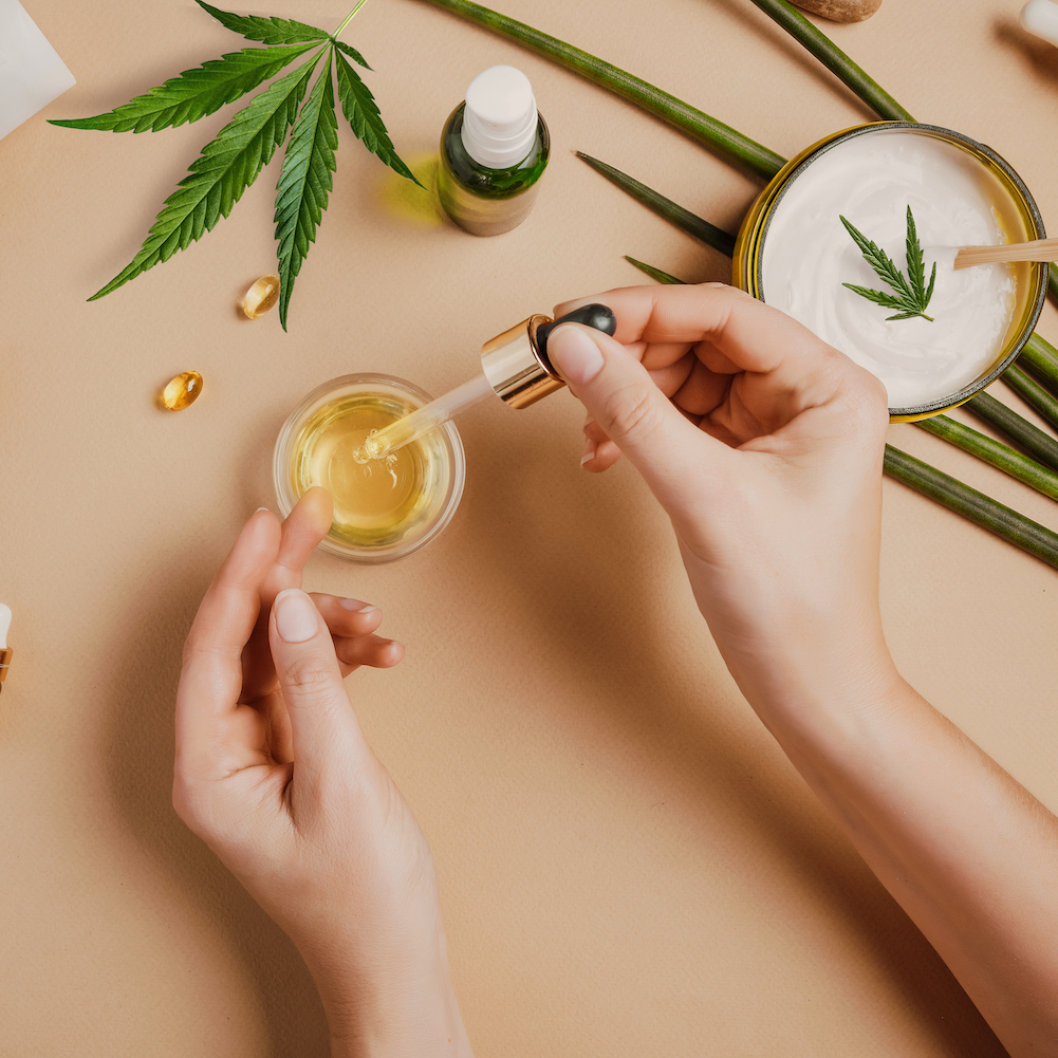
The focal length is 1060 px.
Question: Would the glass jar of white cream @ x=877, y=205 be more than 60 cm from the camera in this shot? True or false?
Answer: false

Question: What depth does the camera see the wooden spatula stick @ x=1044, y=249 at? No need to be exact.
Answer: 30 cm

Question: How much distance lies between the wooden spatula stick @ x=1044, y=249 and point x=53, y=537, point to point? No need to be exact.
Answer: 31 cm

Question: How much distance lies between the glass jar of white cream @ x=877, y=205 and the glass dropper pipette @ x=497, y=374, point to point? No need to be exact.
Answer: 14 cm

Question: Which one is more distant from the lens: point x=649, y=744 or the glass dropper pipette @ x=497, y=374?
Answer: point x=649, y=744

